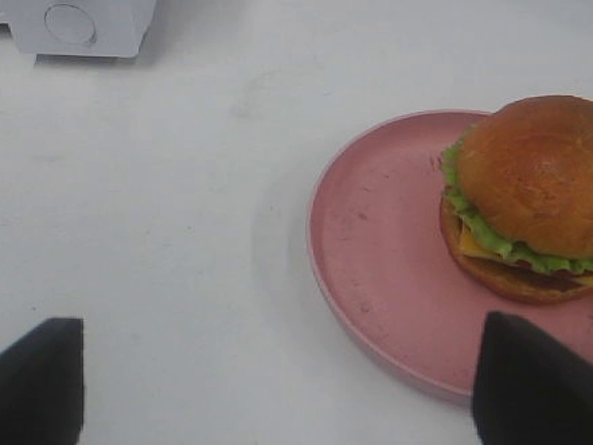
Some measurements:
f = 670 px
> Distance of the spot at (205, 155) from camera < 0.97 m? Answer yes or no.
yes
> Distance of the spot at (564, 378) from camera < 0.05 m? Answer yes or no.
no
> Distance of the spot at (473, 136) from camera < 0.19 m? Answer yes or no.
no
